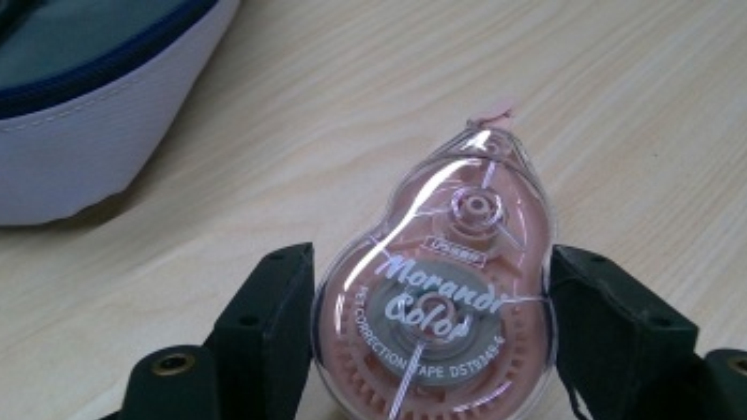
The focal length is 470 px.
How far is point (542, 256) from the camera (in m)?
0.099
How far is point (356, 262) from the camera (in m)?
0.094
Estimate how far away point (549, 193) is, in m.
0.163
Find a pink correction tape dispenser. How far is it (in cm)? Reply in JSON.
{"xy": [433, 328], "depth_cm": 8.6}
